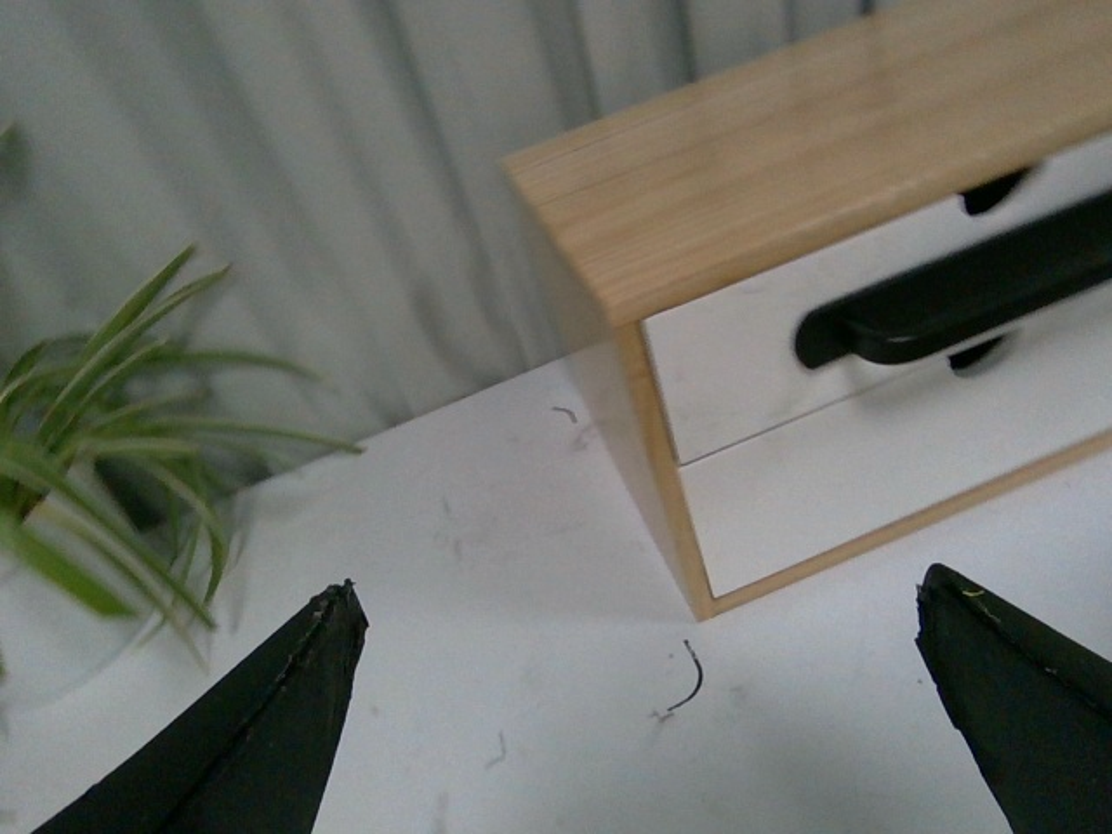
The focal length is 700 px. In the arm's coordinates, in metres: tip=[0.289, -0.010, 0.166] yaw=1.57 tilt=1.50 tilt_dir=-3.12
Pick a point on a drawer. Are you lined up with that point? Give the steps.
Drawer: pixel (730, 358)
Spot straight below the gripper: below the picture
Gap right in the picture ≈ 0.046 m
Gap up in the picture ≈ 0.183 m
Picture right, in the arm's axes = (cos(yaw), sin(yaw)) = (cos(1.57), sin(1.57)) = (0.001, 1.000)
Picture up, in the arm's axes = (-sin(yaw), cos(yaw)) = (-1.000, 0.001)
Move = gap right * picture right + gap up * picture up = 0.046 * (0.001, 1.000) + 0.183 * (-1.000, 0.001) = (-0.183, 0.046) m
Goal = tip + move = (0.289, -0.010) + (-0.183, 0.046) = (0.106, 0.036) m
Distance to move = sqrt((-0.183)^2 + 0.046^2) = 0.189 m
Lined up (within 0.02 m)? 0.189 >= 0.02, so no
